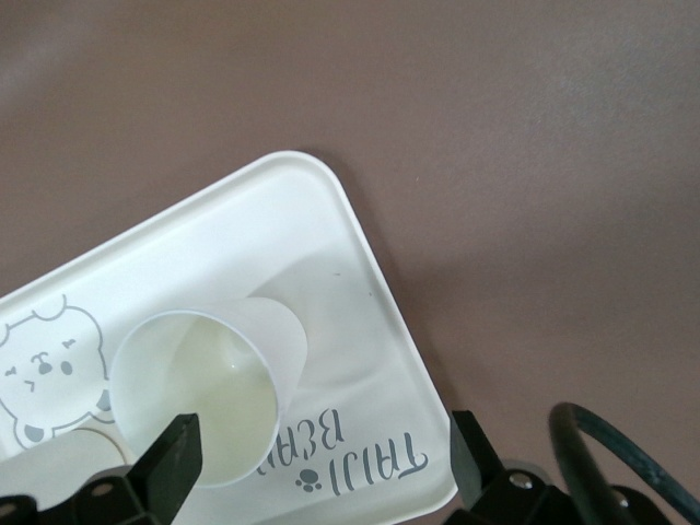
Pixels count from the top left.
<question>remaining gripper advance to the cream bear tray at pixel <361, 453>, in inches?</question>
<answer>3.2 in forward.</answer>
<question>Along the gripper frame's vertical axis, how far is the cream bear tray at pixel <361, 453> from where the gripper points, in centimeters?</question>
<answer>It's 6.4 cm down in the gripper's frame.</answer>
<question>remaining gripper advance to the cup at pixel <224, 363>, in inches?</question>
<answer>3.4 in forward.</answer>
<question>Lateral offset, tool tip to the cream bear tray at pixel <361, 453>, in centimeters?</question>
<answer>1.7 cm to the right, more or less.</answer>
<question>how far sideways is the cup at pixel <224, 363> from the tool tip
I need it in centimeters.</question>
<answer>Probably 6.4 cm to the left.</answer>
